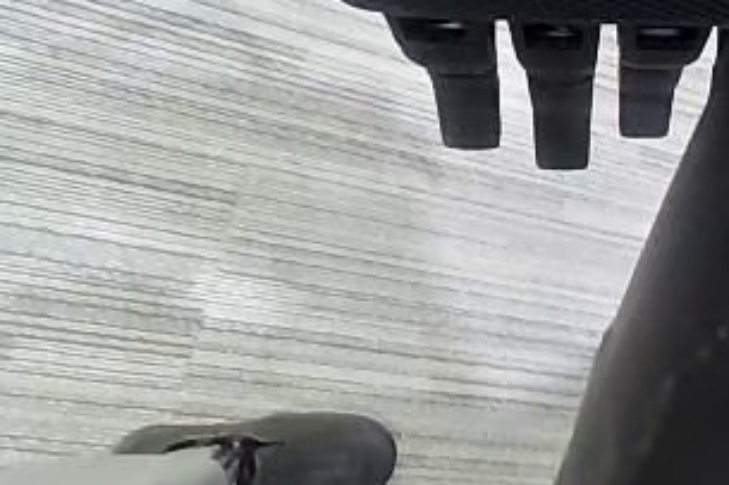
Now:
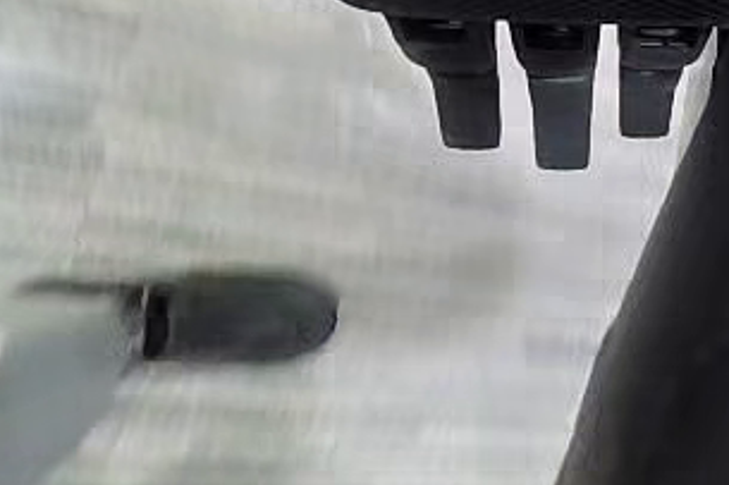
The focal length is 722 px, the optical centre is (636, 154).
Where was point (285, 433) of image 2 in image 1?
out of view
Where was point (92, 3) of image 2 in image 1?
[200, 184]
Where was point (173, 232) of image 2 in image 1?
[261, 383]
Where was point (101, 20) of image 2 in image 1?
[207, 198]
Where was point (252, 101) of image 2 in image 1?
[330, 260]
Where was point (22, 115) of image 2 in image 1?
[138, 285]
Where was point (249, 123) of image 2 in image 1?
[328, 280]
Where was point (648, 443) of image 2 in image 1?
on the gripper
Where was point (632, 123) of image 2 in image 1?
on the gripper
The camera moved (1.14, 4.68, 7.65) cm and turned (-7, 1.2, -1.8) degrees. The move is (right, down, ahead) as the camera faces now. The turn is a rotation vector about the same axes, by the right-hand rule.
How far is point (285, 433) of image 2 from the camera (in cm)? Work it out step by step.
Same point in image 1: out of view, so can't triangulate
Estimated depth ≈ 54.8 cm
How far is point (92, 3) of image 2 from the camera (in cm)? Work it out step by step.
Same point in image 1: (200, 184)
Lens distortion: small
Corrected for the turn = (200, 184) rotated by (7, -1.2, 1.8) degrees = (178, 81)
Disparity in x = 178 - 92 = 86 px
Pixels from centre = 178 - 636 = -458 px
Depth = (focal length · move right - pixels from centre · move ahead) / disparity = (722 · 1.14 - (-458) · 7.65) / 86 = (823.08 - (-3503.7)) / 86 = 4326.78 / 86 = 50.3 cm
